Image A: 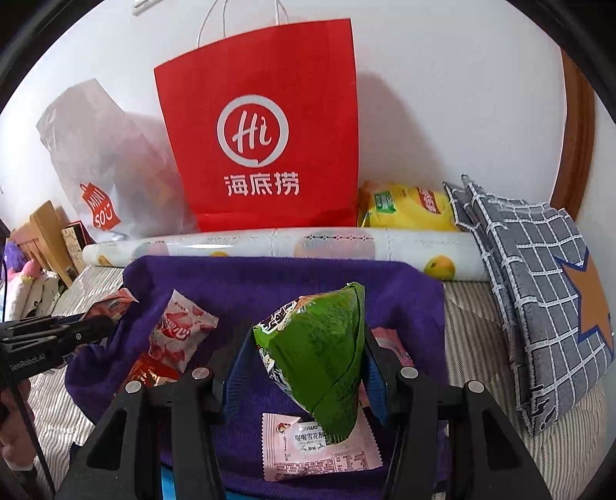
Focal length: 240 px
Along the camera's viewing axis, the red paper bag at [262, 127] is 215 mm out.
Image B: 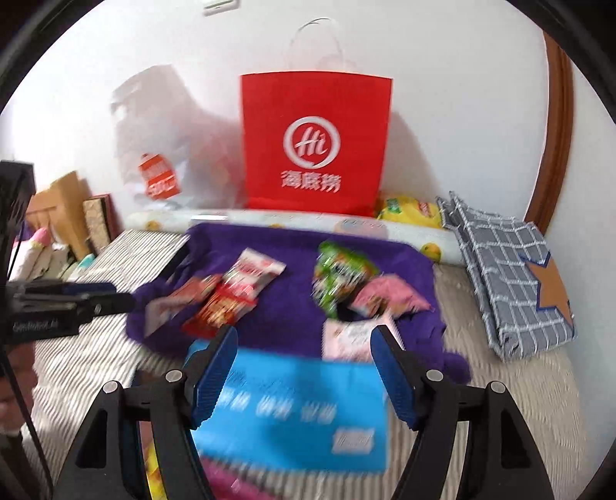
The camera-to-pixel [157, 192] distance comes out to 377 mm.
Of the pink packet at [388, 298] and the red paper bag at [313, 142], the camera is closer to the pink packet.
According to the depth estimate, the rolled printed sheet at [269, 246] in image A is 250 mm from the camera.
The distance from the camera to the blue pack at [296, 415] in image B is 131 mm.
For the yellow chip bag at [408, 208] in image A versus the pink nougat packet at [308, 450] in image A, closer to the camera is the pink nougat packet.
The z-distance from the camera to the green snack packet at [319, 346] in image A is 87 mm.
